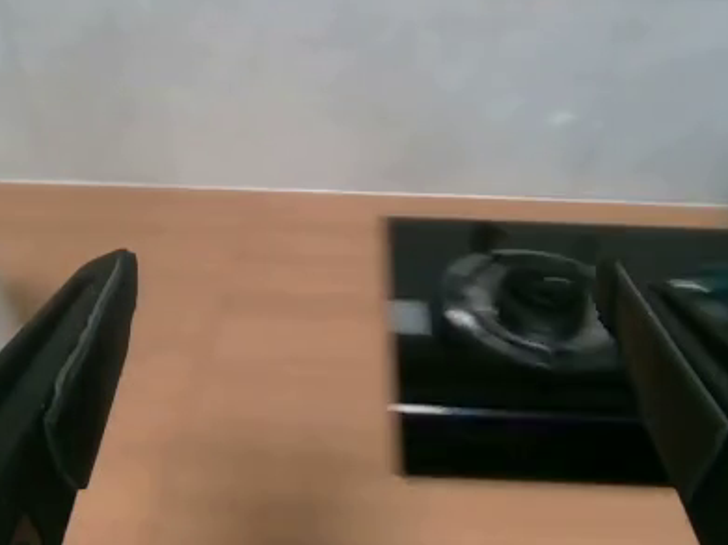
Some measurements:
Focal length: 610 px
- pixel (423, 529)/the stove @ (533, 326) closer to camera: Pixel (423, 529)
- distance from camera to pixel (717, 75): 0.808 m
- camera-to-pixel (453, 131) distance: 0.848 m
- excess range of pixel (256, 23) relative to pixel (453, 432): 0.217 m
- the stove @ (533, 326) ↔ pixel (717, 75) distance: 0.444 m
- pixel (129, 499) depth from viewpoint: 0.465 m
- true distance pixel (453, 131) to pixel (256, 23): 0.296 m
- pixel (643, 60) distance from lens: 0.795 m
